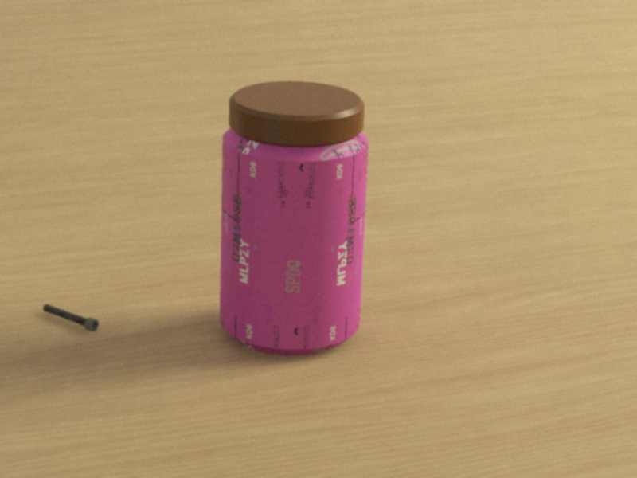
[request] depth check: the spot at [9, 65] vs the spot at [307, 182], which is farther
[reply] spot at [9, 65]
[request] distance camera the jar at pixel [293, 217]
(Unit: cm) A rough figure will do.
[reply] 75
[request] Q: distance between the bolt at pixel [72, 317] and the jar at pixel [293, 217]? (Unit: cm) A rough figure will do.
[reply] 13
[request] Can you tell how far the spot at [166, 8] is from the camera? (Unit: cm) A rough figure will do.
[reply] 147
